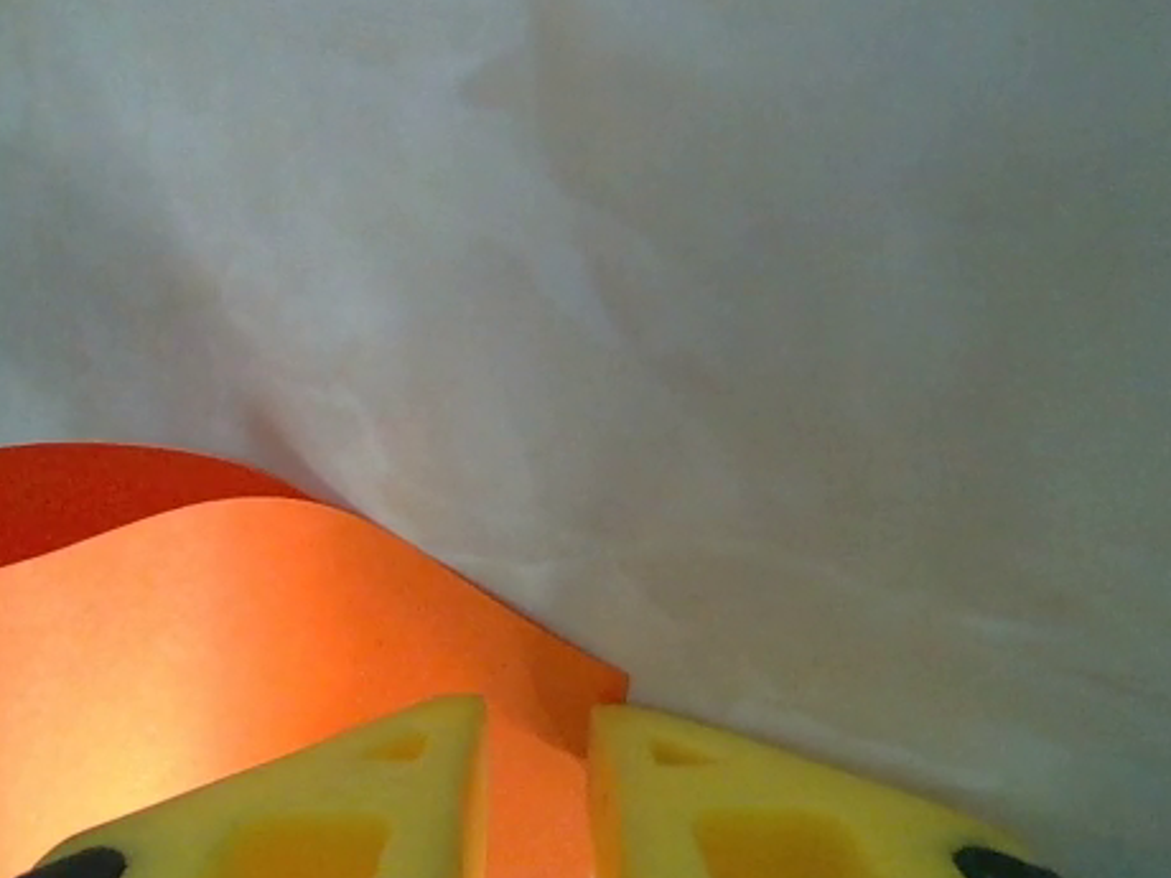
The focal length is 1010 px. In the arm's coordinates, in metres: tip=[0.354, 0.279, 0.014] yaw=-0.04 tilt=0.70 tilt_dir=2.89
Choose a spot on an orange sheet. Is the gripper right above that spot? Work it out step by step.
Orange sheet: at (90, 629)
Going straight down, the gripper lands at: (546, 745)
Gap right in the picture ≈ -0.037 m
Gap up in the picture ≈ 0.009 m
Picture right, in the arm's axes = (cos(yaw), sin(yaw)) = (cos(-0.04), sin(-0.04)) = (0.999, -0.040)
Picture up, in the arm's axes = (-sin(yaw), cos(yaw)) = (0.040, 0.999)
Move = gap right * picture right + gap up * picture up = -0.037 * (0.999, -0.040) + 0.009 * (0.040, 0.999) = (-0.037, 0.010) m
Goal = tip + move = (0.354, 0.279) + (-0.037, 0.010) = (0.317, 0.289) m
Length of the move = sqrt((-0.037)^2 + 0.010^2) = 0.038 m
Lined up (within 0.02 m)? 0.038 >= 0.02, so no
